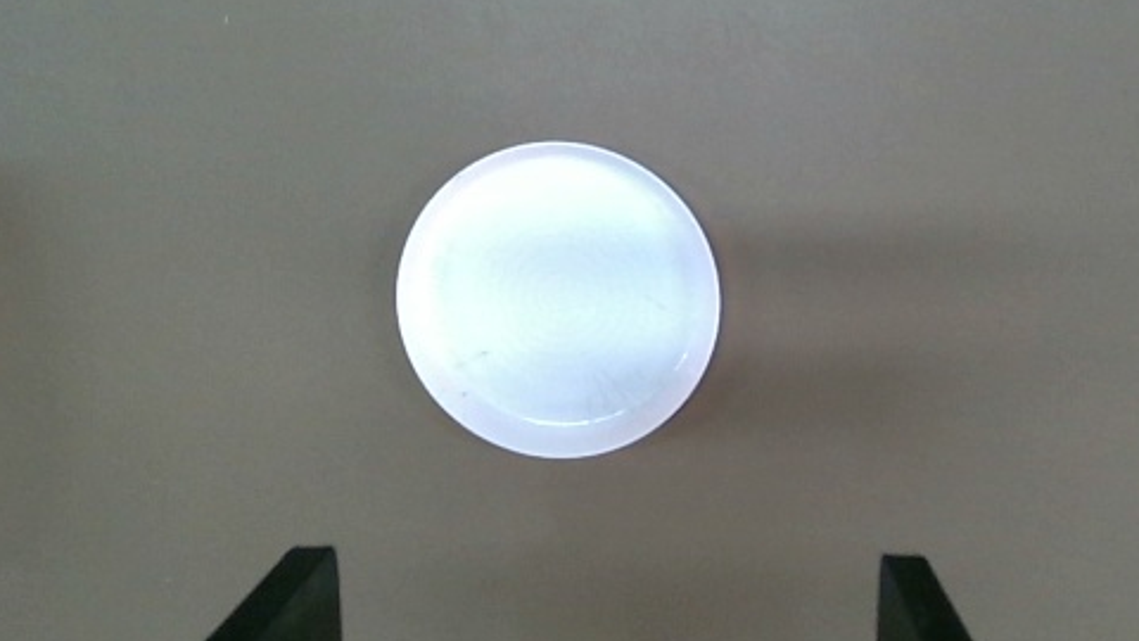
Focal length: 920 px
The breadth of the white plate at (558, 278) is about 18.4 cm.
